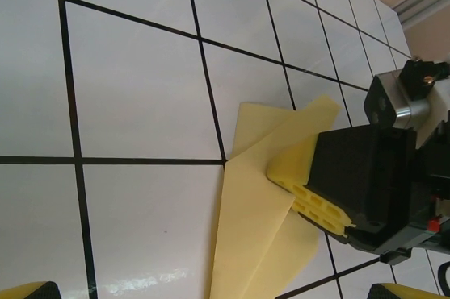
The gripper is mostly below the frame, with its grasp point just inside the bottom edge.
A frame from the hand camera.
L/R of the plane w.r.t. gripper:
right
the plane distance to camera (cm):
21.5
